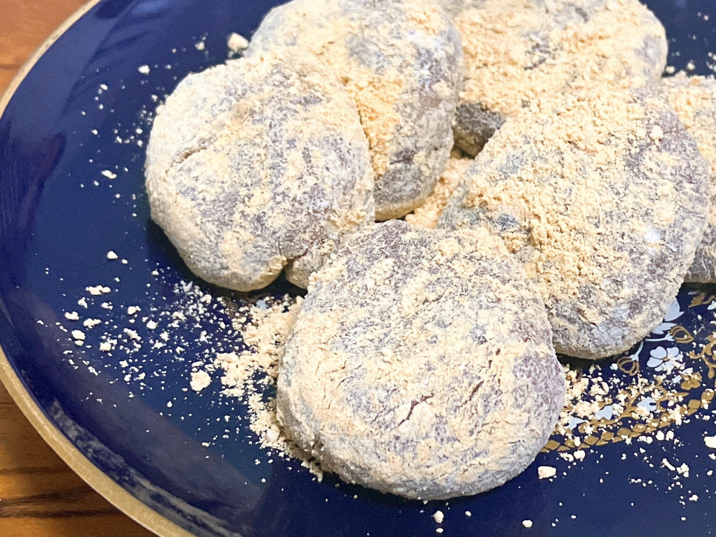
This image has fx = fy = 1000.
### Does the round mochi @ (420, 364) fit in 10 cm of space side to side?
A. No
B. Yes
B

